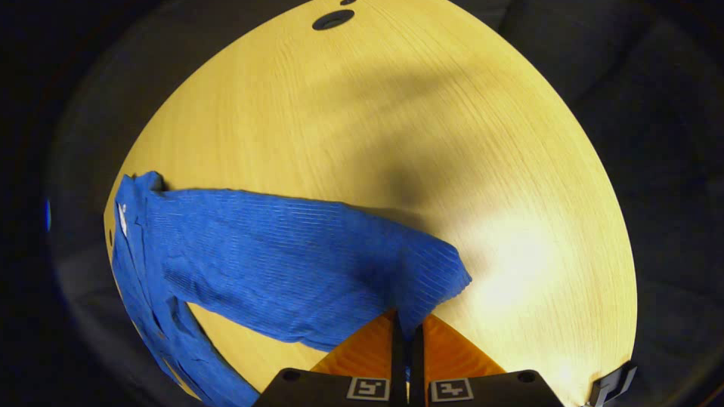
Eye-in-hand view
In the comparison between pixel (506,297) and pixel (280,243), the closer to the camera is pixel (506,297).
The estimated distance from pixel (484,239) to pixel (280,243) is 0.157 metres.
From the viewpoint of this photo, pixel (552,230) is 0.129 metres away.
